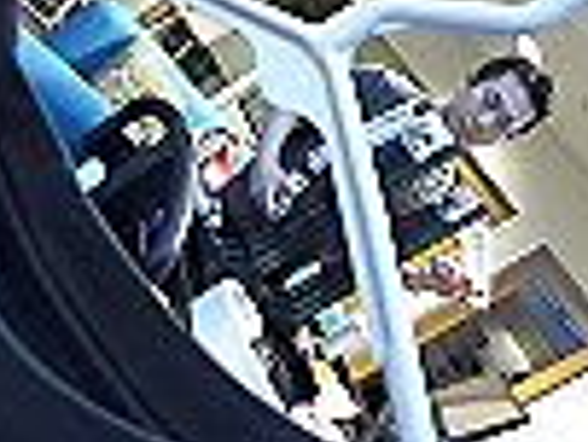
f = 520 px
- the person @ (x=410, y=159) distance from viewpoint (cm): 110.8
